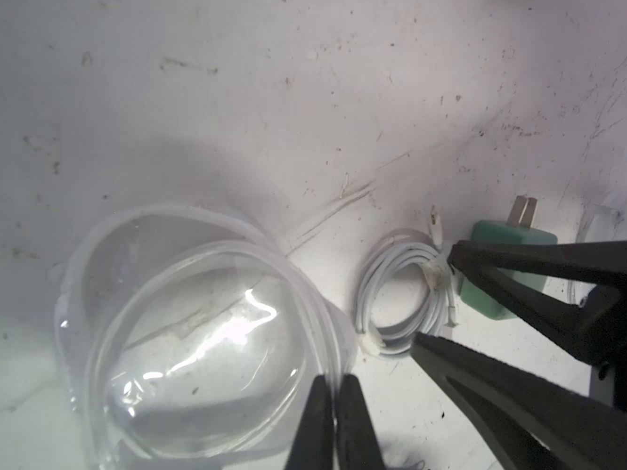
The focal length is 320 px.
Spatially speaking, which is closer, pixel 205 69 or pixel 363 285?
pixel 205 69

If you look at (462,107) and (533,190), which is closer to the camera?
(462,107)

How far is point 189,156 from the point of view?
108 millimetres

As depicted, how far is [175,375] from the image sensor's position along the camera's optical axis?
0.412ft

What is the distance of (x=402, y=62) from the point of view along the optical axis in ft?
0.425

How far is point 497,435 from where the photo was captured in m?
0.116

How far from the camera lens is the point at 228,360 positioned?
13.2 cm

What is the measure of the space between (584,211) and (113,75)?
0.287 metres

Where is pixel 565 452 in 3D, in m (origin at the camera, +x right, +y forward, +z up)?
(0.069, 0.084, -0.055)

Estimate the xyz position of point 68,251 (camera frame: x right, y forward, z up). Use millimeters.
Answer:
(-73, 103, -4)

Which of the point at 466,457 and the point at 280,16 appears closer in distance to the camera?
the point at 280,16

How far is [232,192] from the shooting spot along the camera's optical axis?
0.117 m

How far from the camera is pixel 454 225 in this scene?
0.166 m

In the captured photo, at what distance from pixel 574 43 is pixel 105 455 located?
29.0 cm

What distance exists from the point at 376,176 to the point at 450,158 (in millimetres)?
45

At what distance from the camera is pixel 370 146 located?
134 mm

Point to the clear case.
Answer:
[197,328]

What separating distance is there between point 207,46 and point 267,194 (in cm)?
5.0
